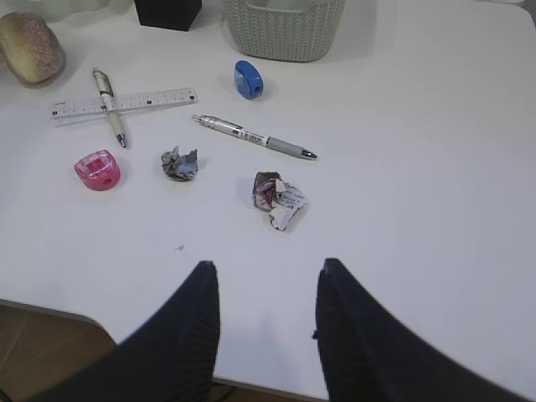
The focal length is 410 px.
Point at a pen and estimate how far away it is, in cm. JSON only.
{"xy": [214, 123], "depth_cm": 45.9}
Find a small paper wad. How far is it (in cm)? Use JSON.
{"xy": [276, 197], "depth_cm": 38.8}
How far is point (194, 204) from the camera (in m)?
0.402
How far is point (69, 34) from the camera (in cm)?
57.8
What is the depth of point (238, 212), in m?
0.396
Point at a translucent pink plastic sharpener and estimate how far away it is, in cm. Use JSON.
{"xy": [99, 172], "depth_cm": 40.2}
